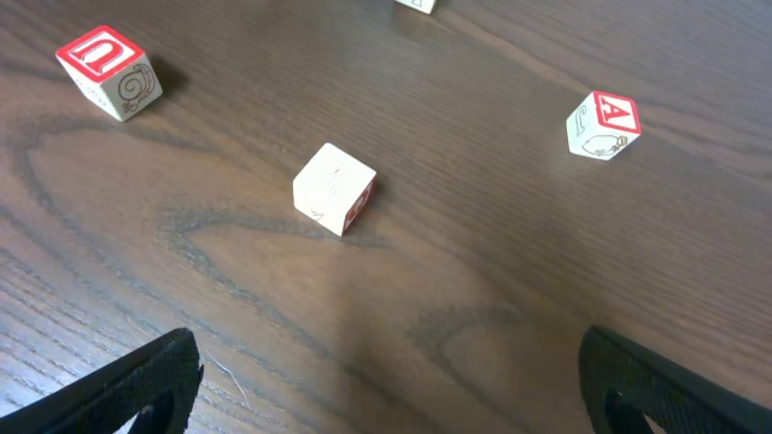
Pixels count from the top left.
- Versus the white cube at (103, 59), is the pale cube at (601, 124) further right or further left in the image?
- right
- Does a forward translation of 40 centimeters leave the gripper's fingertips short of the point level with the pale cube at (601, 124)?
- no
